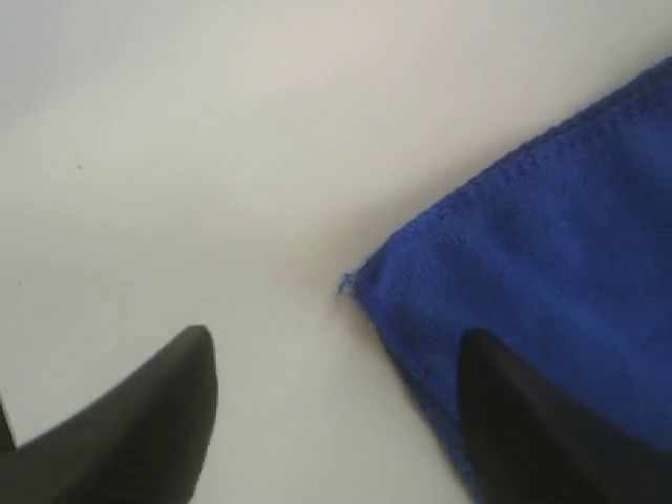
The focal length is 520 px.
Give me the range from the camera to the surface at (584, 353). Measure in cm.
15.5 centimetres.
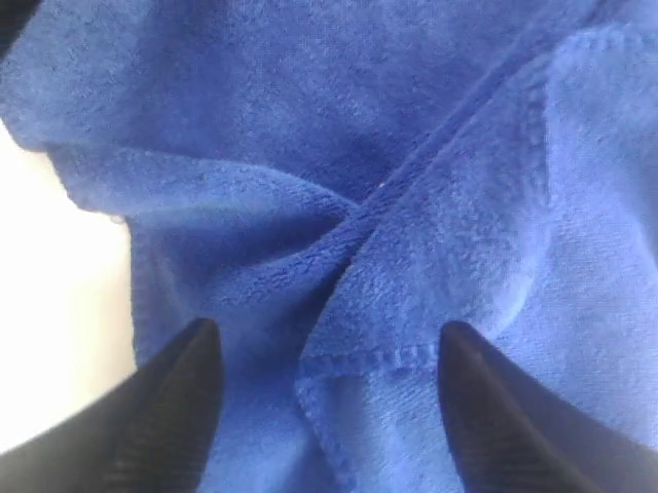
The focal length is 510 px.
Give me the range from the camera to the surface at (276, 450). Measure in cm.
15.7 centimetres.
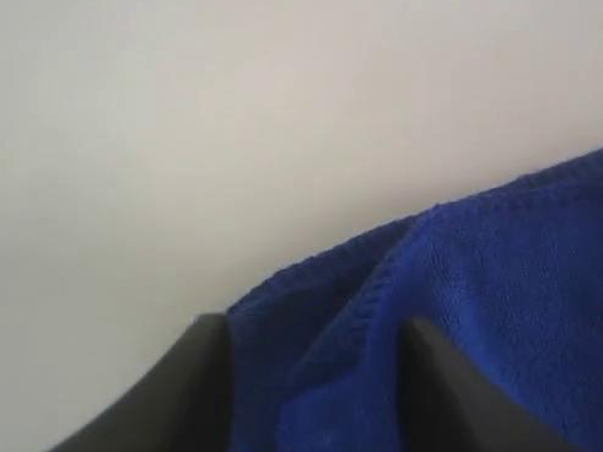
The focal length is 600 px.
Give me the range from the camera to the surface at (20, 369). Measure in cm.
17.9 centimetres.
